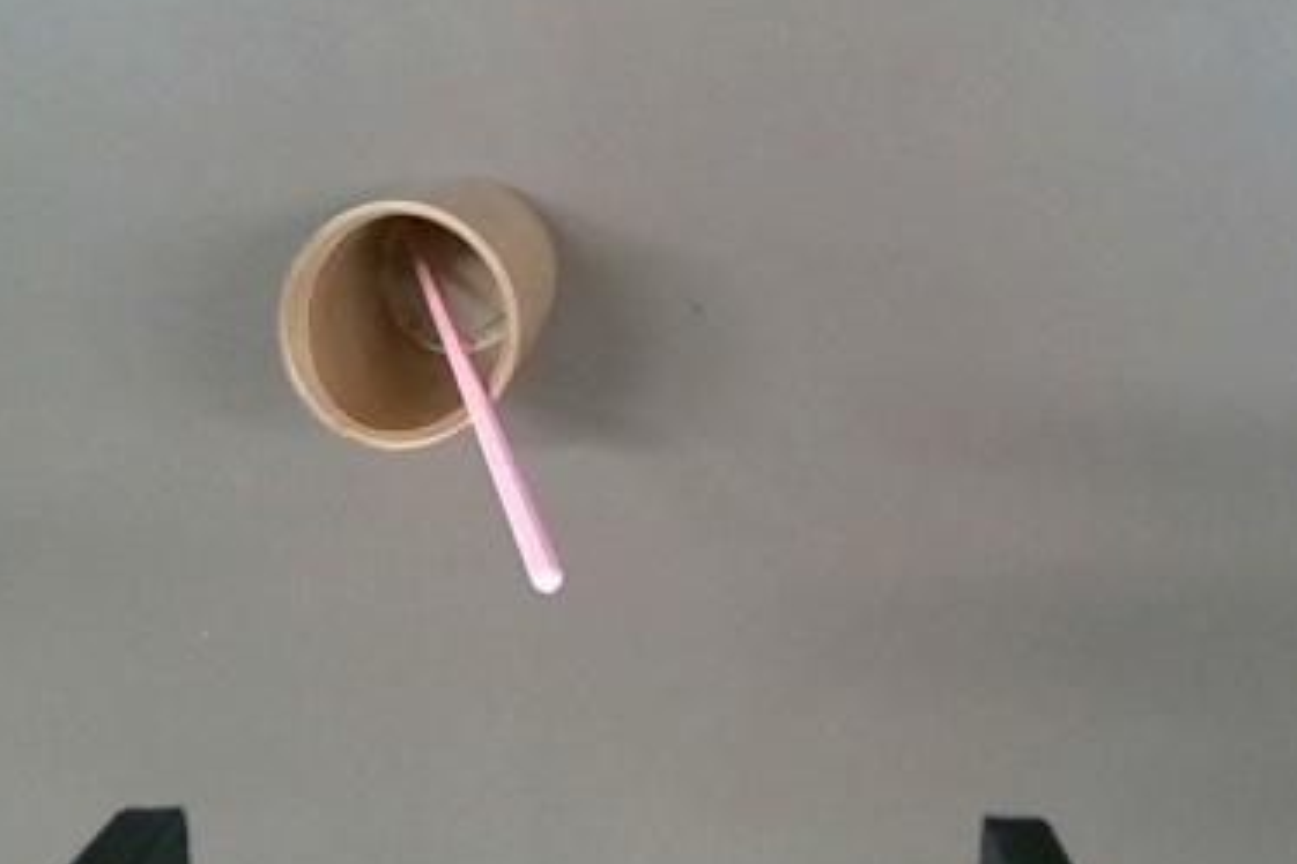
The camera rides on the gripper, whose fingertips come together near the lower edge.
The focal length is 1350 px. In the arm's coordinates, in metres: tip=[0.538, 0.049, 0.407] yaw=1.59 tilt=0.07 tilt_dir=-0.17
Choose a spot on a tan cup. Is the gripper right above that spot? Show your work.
Tan cup: pixel (358, 345)
Going straight down, the gripper lands at: (664, 329)
Gap right in the image ~ -0.110 m
Gap up in the image ~ 0.007 m
Image right, in the arm's axes = (cos(yaw), sin(yaw)) = (cos(1.59), sin(1.59)) = (-0.019, 1.000)
Image up, in the arm's axes = (-sin(yaw), cos(yaw)) = (-1.000, -0.019)
Move = gap right * image right + gap up * image up = -0.110 * (-0.019, 1.000) + 0.007 * (-1.000, -0.019) = (-0.005, -0.110) m
Target = tip + move = (0.538, 0.049) + (-0.005, -0.110) = (0.533, -0.061) m
Distance to move = sqrt((-0.005)**2 + (-0.110)**2) = 0.110 m
Lined up (within 0.02 m)? 0.110 >= 0.02, so no
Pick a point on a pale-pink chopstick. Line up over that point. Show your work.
Pale-pink chopstick: pixel (535, 553)
Going straight down, the gripper lands at: (664, 329)
Gap right in the image ~ -0.032 m
Gap up in the image ~ -0.031 m
Image right, in the arm's axes = (cos(yaw), sin(yaw)) = (cos(1.59), sin(1.59)) = (-0.019, 1.000)
Image up, in the arm's axes = (-sin(yaw), cos(yaw)) = (-1.000, -0.019)
Move = gap right * image right + gap up * image up = -0.032 * (-0.019, 1.000) + (-0.031) * (-1.000, -0.019) = (0.032, -0.031) m
Target = tip + move = (0.538, 0.049) + (0.032, -0.031) = (0.570, 0.018) m
Distance to move = sqrt(0.032**2 + (-0.031)**2) = 0.045 m
Lined up before the move (within 0.02 m)? 0.045 >= 0.02, so no
